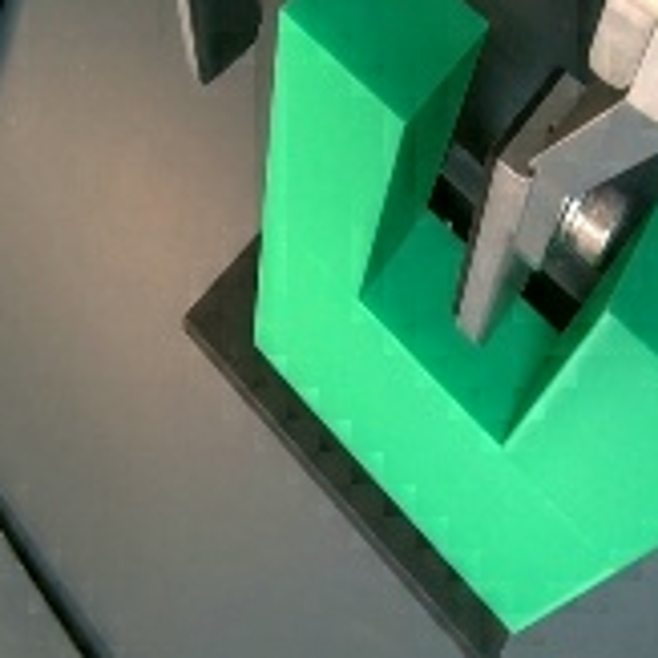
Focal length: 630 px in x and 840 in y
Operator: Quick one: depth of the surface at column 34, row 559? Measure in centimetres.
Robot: 29.9 cm
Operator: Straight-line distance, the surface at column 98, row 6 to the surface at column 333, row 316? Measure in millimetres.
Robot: 157 mm
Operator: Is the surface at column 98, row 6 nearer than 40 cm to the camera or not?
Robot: yep
